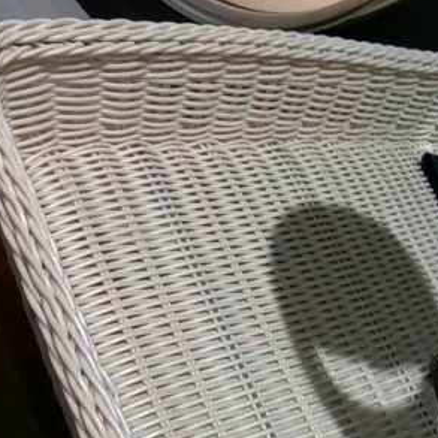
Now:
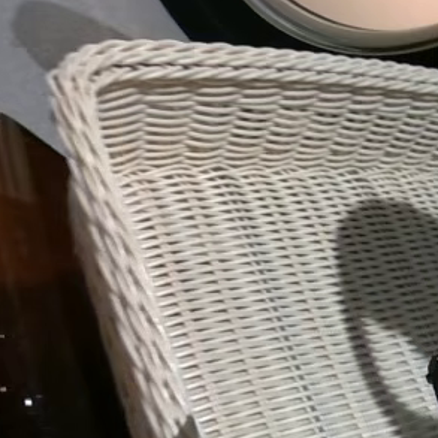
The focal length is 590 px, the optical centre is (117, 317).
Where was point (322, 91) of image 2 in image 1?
[228, 63]
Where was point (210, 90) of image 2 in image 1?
[115, 66]
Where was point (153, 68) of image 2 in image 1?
[53, 45]
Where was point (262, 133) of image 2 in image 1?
[176, 108]
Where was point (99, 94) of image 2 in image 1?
[1, 73]
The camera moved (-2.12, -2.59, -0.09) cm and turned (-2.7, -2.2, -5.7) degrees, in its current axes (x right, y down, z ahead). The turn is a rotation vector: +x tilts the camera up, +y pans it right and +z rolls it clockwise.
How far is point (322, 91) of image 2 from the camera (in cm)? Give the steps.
Match in image 1: (228, 63)
Lens distortion: small
With the camera's turn undone = (228, 63) rotated by (2.7, 2.2, 5.7) degrees = (281, 41)
Shift in y = 41 - 91 = -50 px
Pixels from centre = 41 - 317 = -276 px
Depth = (focal length * move down - pixels from centre * move ahead) / shift = (590 * (-2.59) - (-276) * (-0.09)) / (-50) = (-1528.1 - 24.84) / (-50) = -1552.94 / (-50) = 31.1 cm
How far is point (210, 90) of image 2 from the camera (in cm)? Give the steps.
Match in image 1: (115, 66)
Lens distortion: small
With the camera's turn undone = (115, 66) rotated by (2.7, 2.2, 5.7) degrees = (165, 34)
Shift in y = 34 - 90 = -56 px
Pixels from centre = 34 - 317 = -283 px
Depth = (focal length * move down - pixels from centre * move ahead) / shift = (590 * (-2.59) - (-283) * (-0.09)) / (-56) = (-1528.1 - 25.47) / (-56) = -1553.57 / (-56) = 27.7 cm
